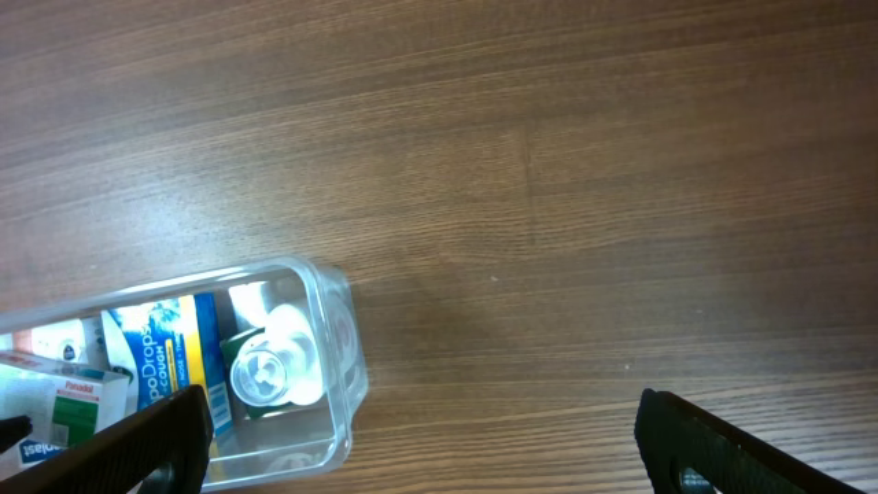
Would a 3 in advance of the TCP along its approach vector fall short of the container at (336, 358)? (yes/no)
yes
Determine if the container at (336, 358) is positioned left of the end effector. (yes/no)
yes
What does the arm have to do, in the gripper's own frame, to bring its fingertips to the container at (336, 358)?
2.3 in to the left / 3.9 in down / 5.5 in forward
